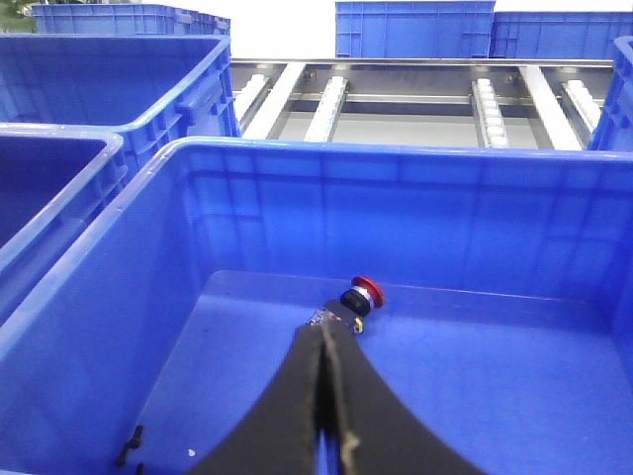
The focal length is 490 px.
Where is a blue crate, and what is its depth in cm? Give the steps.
Pixel: (440, 29)
Edge pixels: (336, 28), (491, 28)
Size in the image = 491 - 336 = 155 px
True size ≈ 42.0 cm
Depth = focal length * true size / size in the image = 490 * 42.0 / 155 = 132.8 cm
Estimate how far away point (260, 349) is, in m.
0.456
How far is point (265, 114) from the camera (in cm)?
86.8
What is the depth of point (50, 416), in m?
0.299
